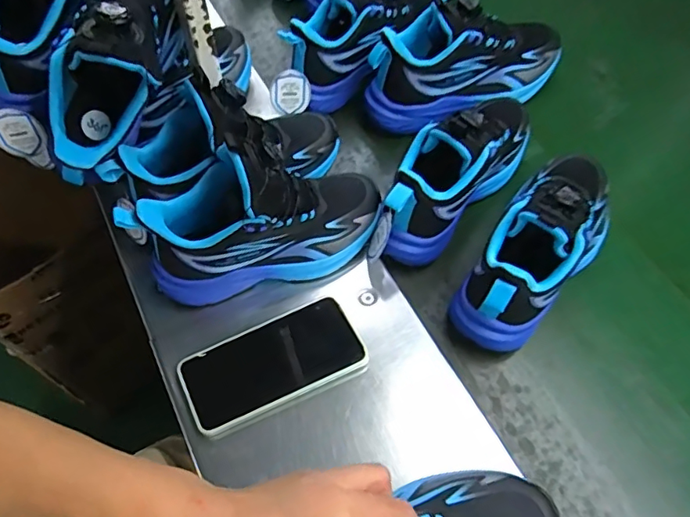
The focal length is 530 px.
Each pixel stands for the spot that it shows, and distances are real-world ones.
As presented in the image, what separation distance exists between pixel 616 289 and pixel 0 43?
0.59 meters

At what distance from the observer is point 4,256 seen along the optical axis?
105.6cm

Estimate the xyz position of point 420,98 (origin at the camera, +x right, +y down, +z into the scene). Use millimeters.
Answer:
(78, -174, 626)

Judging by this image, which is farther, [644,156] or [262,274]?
[644,156]

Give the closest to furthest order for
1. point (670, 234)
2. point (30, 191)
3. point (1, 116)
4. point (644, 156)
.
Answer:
point (1, 116)
point (670, 234)
point (644, 156)
point (30, 191)

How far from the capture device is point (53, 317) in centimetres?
80.9

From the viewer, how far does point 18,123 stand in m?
0.45

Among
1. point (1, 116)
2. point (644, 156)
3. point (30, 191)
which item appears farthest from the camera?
point (30, 191)

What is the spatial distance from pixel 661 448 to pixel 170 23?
555mm

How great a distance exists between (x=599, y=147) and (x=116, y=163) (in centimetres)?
51.6

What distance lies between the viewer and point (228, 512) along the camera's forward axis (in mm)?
261

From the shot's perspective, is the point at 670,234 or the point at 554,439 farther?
the point at 670,234

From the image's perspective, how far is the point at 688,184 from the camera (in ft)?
2.05

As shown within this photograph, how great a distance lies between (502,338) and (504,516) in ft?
0.53

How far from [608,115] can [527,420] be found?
1.278 ft

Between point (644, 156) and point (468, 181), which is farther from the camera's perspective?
point (644, 156)

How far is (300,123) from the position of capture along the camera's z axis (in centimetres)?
56.3

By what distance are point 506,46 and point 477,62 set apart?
0.136ft

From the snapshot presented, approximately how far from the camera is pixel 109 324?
0.92 m

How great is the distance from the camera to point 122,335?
3.153ft

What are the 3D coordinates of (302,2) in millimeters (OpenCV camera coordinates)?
(-66, -348, 765)

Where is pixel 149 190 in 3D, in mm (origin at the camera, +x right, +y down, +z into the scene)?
(-180, -61, 467)

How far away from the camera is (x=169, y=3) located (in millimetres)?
477
